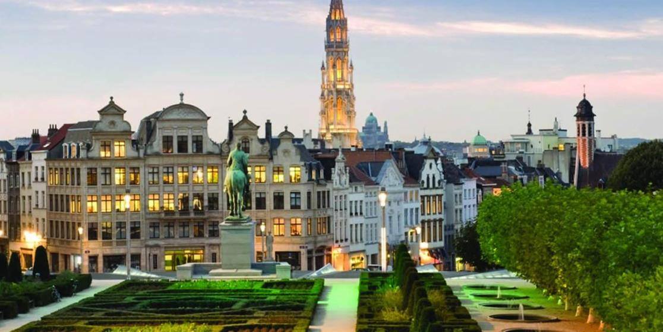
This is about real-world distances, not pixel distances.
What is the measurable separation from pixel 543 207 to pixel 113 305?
18.9 meters

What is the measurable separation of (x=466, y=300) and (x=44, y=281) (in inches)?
874

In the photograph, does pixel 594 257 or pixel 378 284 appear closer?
pixel 594 257

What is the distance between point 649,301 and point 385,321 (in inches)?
599

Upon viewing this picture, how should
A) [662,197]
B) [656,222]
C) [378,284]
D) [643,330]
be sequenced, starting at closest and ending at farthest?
[643,330], [656,222], [662,197], [378,284]

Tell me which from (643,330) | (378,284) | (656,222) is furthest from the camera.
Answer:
(378,284)

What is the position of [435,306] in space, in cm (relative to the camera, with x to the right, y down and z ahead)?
(371, 498, 5584)

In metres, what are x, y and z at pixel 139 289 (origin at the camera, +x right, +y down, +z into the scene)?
(-9.20, 5.92, 75.38)

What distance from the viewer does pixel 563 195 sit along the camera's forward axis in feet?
230

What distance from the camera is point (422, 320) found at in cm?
4341

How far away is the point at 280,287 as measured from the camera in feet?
245

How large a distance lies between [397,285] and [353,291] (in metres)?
7.88

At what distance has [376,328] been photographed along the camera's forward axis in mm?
52438

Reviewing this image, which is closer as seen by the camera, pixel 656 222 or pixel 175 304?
pixel 656 222

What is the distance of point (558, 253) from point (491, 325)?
4.16 meters

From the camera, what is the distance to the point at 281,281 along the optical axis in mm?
76312

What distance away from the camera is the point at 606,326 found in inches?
2195

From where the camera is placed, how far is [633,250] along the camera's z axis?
4931 cm

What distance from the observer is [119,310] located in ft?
206

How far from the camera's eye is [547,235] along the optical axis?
64.0 m

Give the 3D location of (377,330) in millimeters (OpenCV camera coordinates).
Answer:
(1487, 5306, 50719)

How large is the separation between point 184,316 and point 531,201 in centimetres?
1893

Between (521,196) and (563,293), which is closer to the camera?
(563,293)
